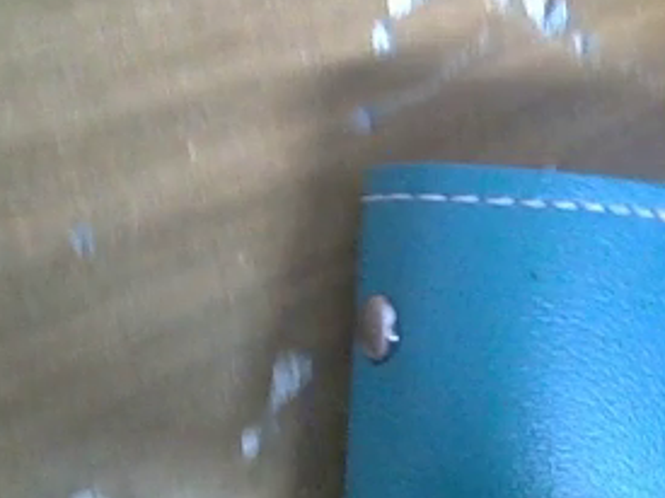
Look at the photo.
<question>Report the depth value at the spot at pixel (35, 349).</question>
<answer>0.083 m.</answer>
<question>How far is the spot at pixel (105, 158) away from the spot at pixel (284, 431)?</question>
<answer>0.031 m.</answer>
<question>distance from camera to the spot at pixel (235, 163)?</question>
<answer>0.093 m.</answer>
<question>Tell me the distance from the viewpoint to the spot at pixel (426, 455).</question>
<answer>0.087 m.</answer>
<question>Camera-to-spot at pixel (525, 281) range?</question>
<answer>0.086 m.</answer>
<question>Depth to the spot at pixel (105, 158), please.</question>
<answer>0.087 m.</answer>
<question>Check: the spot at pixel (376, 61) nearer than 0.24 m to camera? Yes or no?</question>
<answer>Yes.</answer>
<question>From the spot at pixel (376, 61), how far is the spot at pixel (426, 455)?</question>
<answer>0.042 m.</answer>
